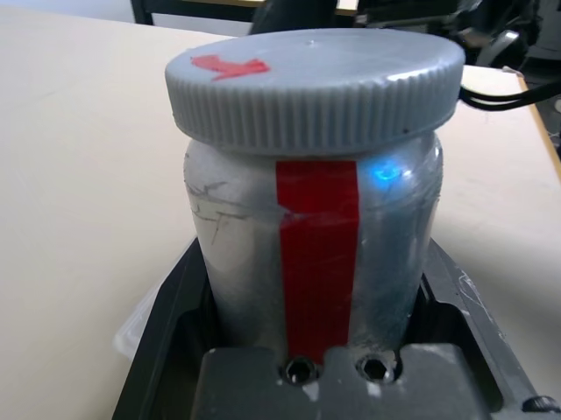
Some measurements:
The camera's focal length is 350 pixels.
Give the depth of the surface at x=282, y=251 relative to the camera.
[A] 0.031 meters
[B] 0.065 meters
[B]
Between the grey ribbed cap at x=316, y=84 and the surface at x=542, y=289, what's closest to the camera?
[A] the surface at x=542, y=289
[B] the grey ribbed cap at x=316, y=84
[B]
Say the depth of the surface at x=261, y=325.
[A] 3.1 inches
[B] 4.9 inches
[A]
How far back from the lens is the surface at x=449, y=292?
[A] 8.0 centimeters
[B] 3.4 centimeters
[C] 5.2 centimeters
[A]
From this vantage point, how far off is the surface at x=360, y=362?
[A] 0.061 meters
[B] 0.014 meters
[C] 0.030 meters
[A]
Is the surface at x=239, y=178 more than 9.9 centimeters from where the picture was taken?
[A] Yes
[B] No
[B]
